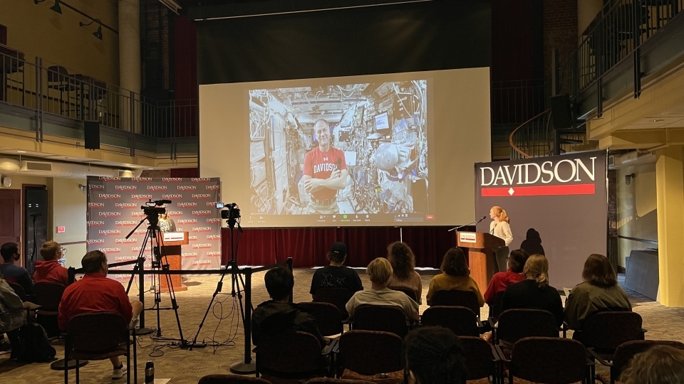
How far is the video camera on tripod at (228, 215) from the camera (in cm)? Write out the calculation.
Edges: (231, 203), (231, 228)
Actual span ≈ 25.3 cm
Span in pixels = 228 - 203 = 25 px
Focal length ≈ 490 px
Depth = focal length · actual span / span in pixels = 490 · 25.3 / 25 = 495.9 cm
